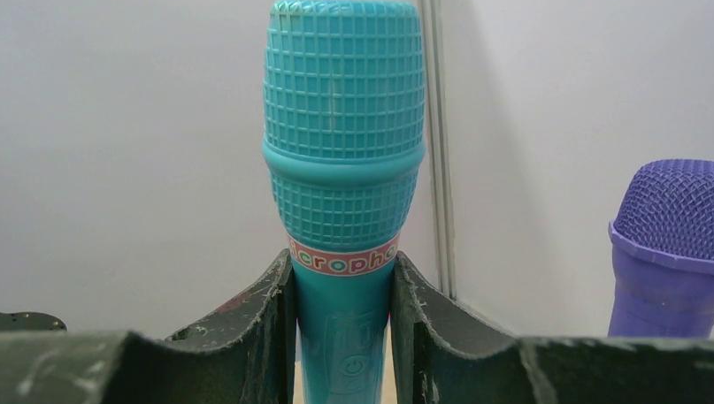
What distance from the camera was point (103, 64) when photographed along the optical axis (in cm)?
55.4

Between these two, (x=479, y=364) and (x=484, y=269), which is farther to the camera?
(x=484, y=269)

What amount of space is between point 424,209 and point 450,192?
0.070m

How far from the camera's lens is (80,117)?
1.818ft

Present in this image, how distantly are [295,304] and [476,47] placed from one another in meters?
0.709

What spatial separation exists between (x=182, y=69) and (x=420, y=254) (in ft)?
1.989

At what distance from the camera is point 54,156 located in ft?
1.804

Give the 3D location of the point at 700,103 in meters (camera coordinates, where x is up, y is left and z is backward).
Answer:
(0.110, -0.384, -0.423)

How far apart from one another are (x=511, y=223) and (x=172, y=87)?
625mm

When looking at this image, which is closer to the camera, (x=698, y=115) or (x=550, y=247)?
(x=698, y=115)

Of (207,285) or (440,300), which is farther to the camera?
(207,285)

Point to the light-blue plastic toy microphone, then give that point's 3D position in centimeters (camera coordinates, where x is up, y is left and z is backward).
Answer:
(344,125), at (1.7, 0.3, -8.7)

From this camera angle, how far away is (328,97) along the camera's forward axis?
0.085 metres

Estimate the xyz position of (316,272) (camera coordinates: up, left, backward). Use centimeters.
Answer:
(-2.1, 1.2, -11.1)

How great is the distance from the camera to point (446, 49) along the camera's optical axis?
30.40 inches

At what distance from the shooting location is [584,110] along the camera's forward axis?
1.780 ft

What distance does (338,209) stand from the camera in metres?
0.098

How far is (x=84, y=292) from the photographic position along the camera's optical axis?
0.601 metres

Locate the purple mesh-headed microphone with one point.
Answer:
(674, 240)
